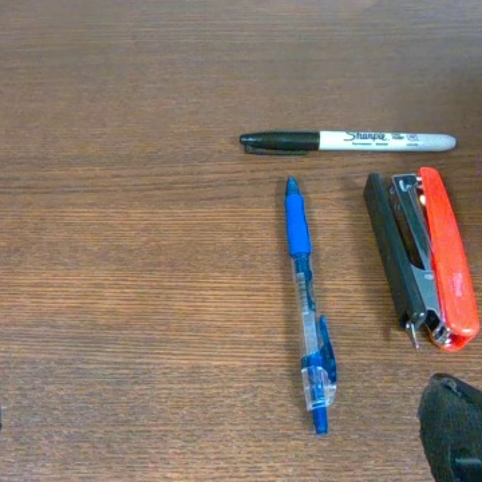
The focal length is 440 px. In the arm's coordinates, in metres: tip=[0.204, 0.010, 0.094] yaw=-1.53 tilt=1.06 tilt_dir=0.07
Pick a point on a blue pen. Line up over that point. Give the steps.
Blue pen: pixel (317, 356)
Going straight down, the gripper lands at: (223, 466)
Gap right in the picture ≈ 0.045 m
Gap up in the picture ≈ 0.045 m
Picture right, in the arm's axes = (cos(yaw), sin(yaw)) = (cos(-1.53), sin(-1.53)) = (0.041, -0.999)
Picture up, in the arm's axes = (-sin(yaw), cos(yaw)) = (0.999, 0.041)
Move = gap right × picture right + gap up × picture up = 0.045 × (0.041, -0.999) + 0.045 × (0.999, 0.041) = (0.047, -0.043) m
Goal = tip + move = (0.204, 0.010) + (0.047, -0.043) = (0.251, -0.033) m
Distance to move = √(0.047² + (-0.043)²) = 0.064 m
Lined up to begin with (within 0.02 m)? 0.064 ≥ 0.02, so no
